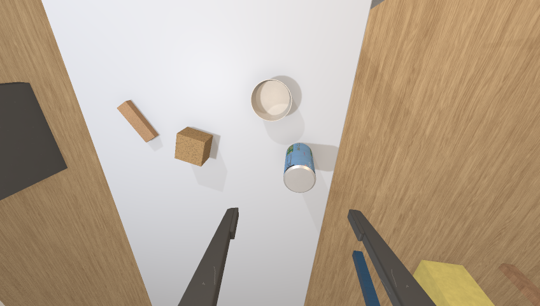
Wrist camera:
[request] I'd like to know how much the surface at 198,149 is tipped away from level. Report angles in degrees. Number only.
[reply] 0
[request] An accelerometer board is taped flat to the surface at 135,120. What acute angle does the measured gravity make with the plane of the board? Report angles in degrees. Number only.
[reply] 89
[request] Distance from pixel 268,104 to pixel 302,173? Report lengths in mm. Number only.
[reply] 180
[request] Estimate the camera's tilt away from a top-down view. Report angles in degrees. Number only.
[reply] 26
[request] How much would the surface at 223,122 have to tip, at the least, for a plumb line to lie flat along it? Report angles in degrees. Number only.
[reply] 90
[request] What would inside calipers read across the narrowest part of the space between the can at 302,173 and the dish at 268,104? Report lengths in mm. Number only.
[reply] 78
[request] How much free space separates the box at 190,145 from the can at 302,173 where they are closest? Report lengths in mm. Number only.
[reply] 194
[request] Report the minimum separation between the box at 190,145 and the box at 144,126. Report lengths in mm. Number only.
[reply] 75
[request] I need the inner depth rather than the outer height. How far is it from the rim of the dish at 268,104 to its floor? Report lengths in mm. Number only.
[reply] 31
